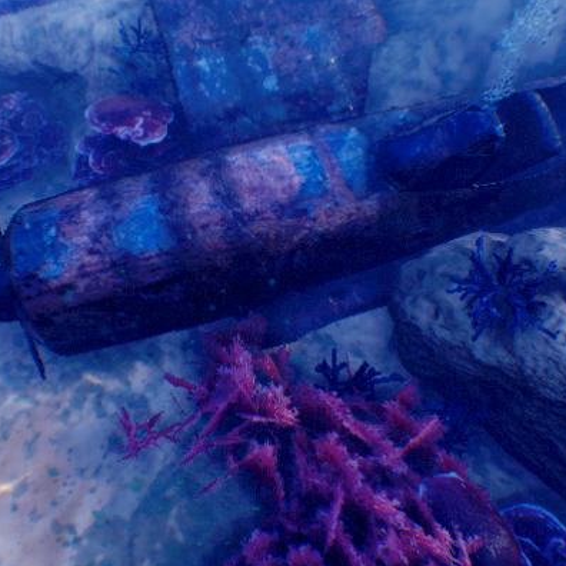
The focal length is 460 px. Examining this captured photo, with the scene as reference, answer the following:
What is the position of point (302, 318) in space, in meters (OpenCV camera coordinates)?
(0.17, 0.32, 4.68)

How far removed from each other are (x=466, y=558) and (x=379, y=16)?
523 cm

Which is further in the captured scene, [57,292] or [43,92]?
[43,92]

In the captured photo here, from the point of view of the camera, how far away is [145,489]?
372cm

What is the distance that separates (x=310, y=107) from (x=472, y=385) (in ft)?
10.3

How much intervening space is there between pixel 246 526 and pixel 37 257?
2540mm

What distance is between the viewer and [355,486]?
11.0 feet

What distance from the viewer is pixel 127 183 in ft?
11.7

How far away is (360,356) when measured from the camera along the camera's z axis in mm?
4614

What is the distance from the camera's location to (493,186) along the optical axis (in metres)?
3.90

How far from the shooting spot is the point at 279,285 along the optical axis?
12.8 feet

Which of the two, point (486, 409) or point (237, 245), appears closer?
point (237, 245)

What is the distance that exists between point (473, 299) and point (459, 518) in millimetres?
1551

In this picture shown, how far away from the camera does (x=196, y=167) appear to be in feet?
11.8

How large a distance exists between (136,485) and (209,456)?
25.0 inches

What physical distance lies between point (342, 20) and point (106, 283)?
13.2ft

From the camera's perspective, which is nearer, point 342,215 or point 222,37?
point 342,215

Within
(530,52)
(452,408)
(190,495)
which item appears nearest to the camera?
(190,495)

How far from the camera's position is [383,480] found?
350cm

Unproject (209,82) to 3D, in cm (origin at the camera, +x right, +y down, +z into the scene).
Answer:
(-80, -218, 466)

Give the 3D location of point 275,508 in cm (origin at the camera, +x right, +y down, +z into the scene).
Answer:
(-8, 169, 375)

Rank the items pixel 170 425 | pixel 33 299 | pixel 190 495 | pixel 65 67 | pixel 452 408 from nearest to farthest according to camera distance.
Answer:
pixel 33 299 < pixel 190 495 < pixel 170 425 < pixel 452 408 < pixel 65 67

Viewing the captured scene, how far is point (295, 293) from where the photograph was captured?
4708 mm
